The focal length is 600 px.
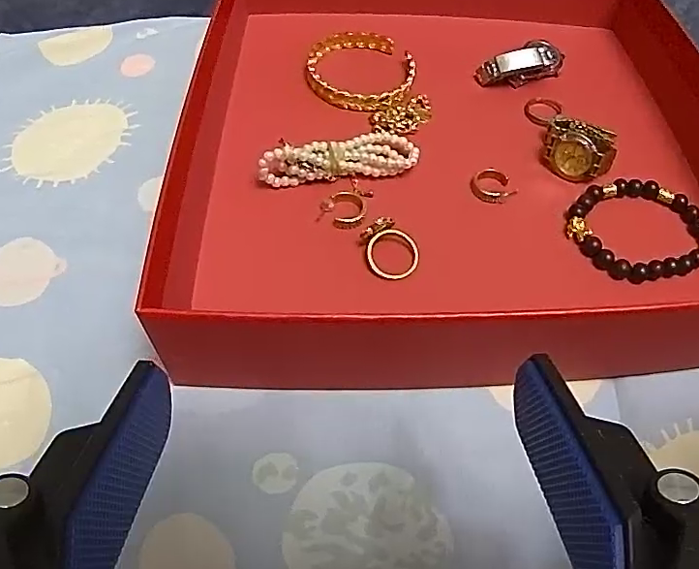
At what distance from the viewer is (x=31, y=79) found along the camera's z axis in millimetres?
291

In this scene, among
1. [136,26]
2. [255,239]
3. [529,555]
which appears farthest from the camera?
[136,26]

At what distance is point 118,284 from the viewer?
0.22m

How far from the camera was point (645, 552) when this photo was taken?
6.5cm

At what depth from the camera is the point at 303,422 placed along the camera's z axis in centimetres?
19.4

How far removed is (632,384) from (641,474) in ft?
0.47

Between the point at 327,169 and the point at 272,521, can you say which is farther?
the point at 327,169

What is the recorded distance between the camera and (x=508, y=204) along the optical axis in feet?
0.82

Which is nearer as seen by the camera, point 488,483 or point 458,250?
point 488,483

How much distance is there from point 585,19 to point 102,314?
0.32m

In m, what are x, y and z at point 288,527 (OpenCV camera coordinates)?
(-0.019, 0.075, 0.174)

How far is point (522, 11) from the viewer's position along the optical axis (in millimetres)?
324

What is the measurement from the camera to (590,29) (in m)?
0.33

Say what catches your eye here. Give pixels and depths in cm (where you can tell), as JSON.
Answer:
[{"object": "pearl bracelet", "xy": [338, 161]}, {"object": "silver watch", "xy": [522, 64], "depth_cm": 28.0}, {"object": "dark bead bracelet", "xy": [638, 232]}, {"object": "red box", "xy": [440, 343], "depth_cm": 17.3}, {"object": "gold bangle", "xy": [359, 72]}, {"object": "gold watch", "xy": [577, 149], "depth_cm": 24.9}]

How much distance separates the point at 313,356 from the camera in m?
0.18

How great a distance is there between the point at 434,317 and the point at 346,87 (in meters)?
0.17

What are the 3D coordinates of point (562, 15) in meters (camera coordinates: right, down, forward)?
(0.133, -0.163, 0.326)

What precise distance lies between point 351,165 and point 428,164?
0.04 meters
